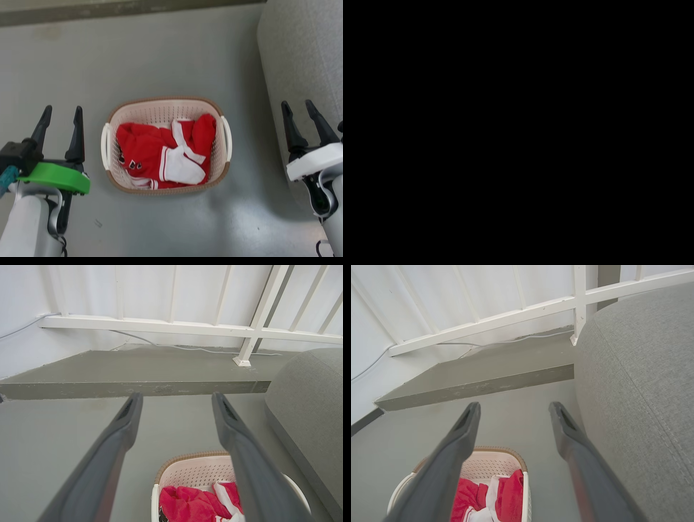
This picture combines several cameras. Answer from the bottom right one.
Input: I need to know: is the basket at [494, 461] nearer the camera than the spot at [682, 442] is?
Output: No.
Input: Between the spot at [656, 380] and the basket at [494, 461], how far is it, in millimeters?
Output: About 368 millimeters.
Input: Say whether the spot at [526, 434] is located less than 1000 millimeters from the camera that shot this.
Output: Yes.
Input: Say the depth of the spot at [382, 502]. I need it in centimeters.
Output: About 50.4 centimeters.
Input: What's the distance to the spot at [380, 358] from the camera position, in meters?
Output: About 0.748 meters.
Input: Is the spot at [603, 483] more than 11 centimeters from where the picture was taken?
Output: No.
